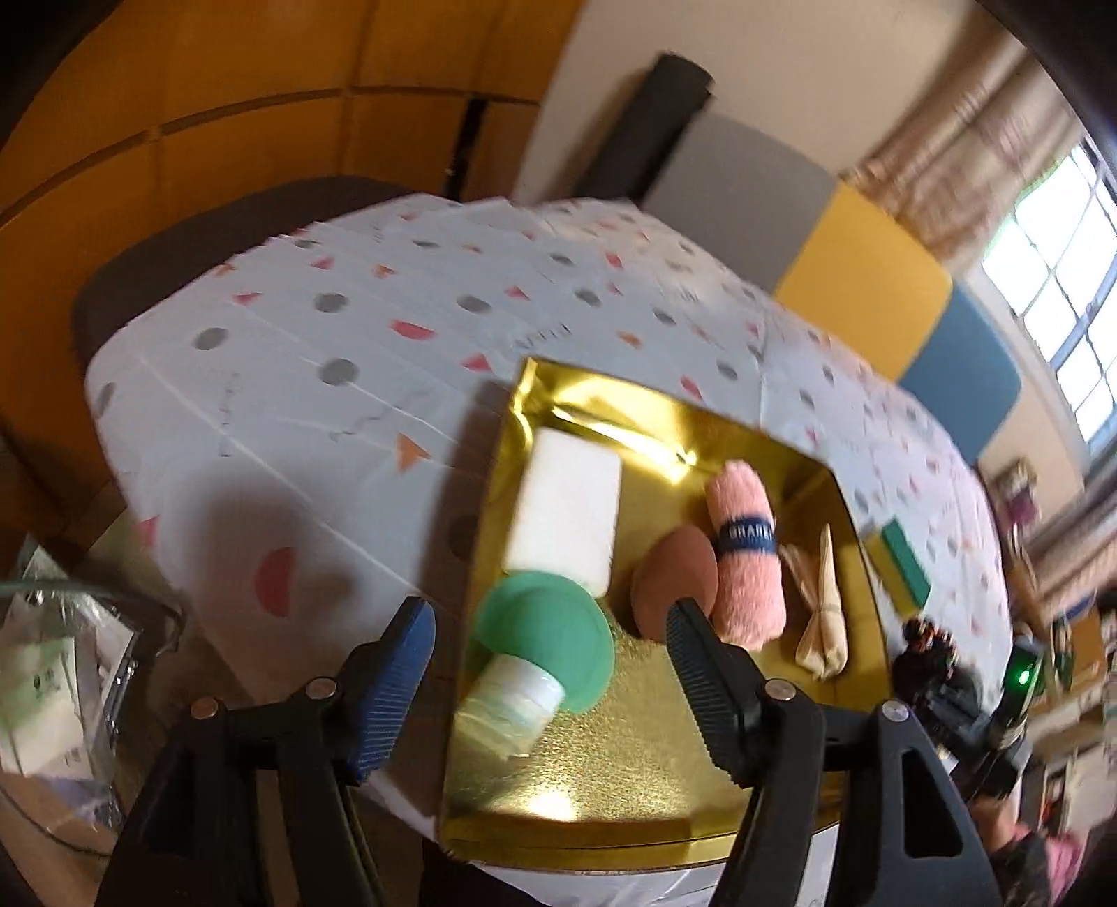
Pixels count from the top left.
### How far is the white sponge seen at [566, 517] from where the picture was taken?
23.8 centimeters

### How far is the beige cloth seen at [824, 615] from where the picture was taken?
23.7 centimeters

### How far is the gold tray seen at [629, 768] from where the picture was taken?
18.5 centimeters

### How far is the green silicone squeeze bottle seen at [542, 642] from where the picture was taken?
18.0 centimeters

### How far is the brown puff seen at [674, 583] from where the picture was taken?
21.2 centimeters

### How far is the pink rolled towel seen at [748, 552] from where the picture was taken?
24.2 centimeters

